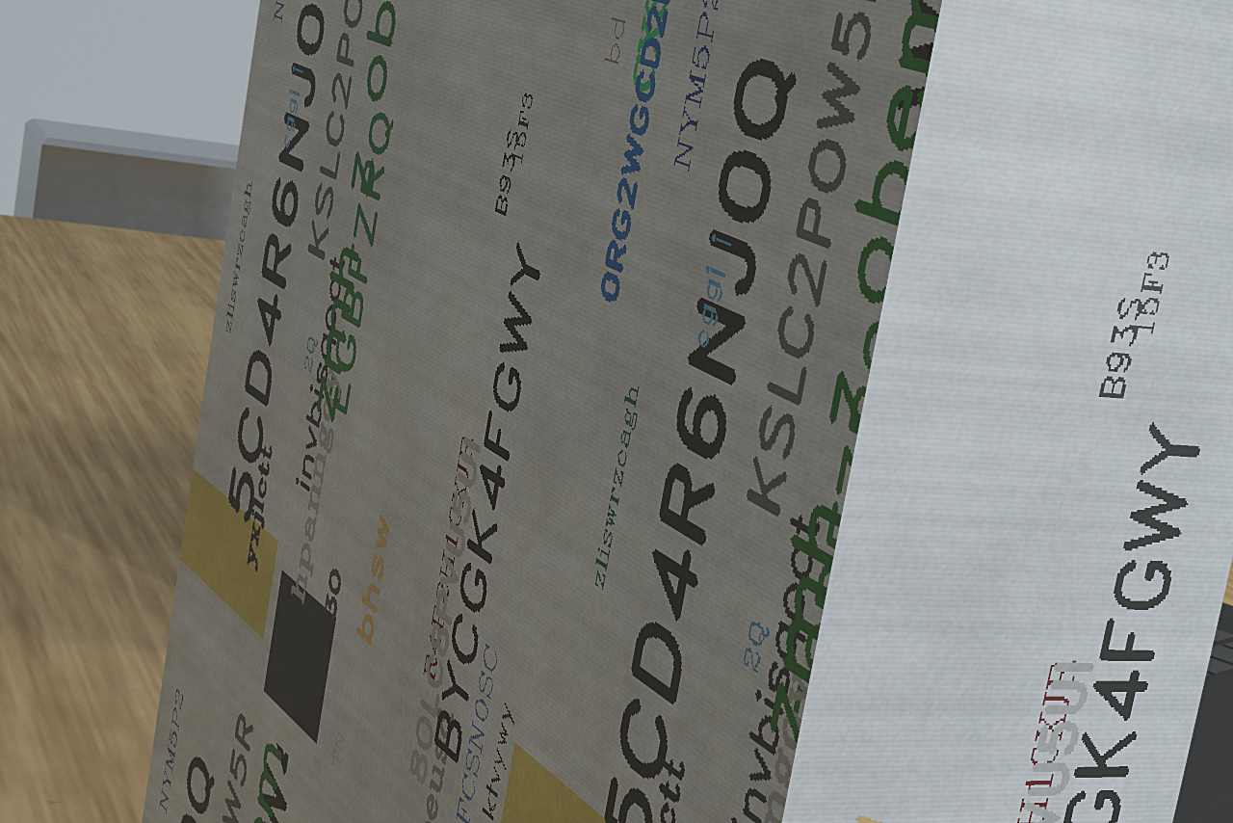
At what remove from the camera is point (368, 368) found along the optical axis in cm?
39.4

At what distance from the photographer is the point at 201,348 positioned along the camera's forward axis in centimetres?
113.1

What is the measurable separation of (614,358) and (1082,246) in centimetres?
6.6

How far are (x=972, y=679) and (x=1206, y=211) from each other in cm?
5.9

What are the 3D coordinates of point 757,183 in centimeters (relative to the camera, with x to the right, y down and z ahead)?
(1.6, -2.6, 30.0)

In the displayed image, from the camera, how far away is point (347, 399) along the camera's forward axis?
400 millimetres

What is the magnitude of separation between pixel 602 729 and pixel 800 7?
93 millimetres

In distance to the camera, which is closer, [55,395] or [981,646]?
[981,646]

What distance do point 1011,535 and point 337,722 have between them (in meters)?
0.139

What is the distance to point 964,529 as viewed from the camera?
0.290 meters

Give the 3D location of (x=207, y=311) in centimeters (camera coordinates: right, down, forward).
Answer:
(-19.0, -4.6, 121.5)

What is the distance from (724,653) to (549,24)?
0.095 m

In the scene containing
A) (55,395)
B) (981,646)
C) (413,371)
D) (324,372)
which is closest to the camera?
(981,646)

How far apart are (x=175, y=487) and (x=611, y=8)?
1.922ft

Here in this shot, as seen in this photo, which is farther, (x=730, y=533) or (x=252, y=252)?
(x=252, y=252)

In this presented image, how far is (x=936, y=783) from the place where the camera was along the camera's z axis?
297mm

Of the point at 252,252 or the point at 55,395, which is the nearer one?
the point at 252,252

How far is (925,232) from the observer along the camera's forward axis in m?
0.277

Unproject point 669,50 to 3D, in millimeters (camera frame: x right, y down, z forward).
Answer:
(7, -44, 319)

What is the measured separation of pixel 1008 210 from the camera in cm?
28.1

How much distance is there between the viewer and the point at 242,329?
1.446ft

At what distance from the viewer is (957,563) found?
0.290 m

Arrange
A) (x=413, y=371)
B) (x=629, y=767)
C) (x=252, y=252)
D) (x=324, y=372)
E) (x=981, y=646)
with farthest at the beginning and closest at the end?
(x=252, y=252) > (x=324, y=372) > (x=413, y=371) > (x=629, y=767) > (x=981, y=646)
